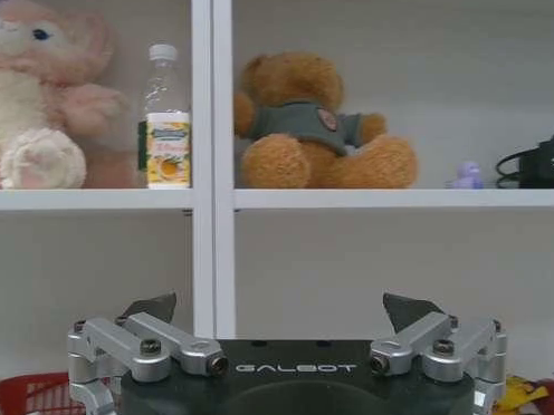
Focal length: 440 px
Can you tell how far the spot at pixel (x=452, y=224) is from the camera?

717 mm

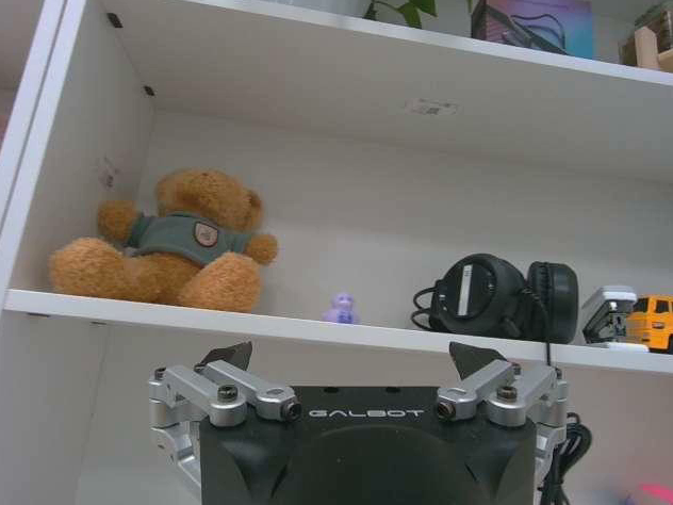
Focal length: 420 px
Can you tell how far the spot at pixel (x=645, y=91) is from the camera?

525 mm

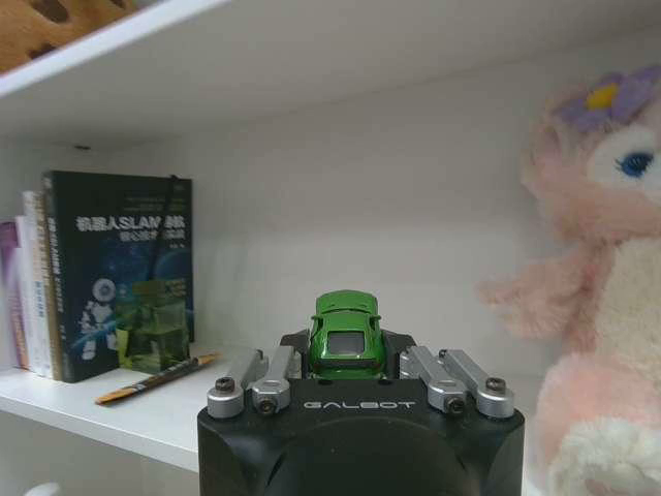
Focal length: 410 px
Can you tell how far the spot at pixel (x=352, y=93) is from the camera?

468 mm

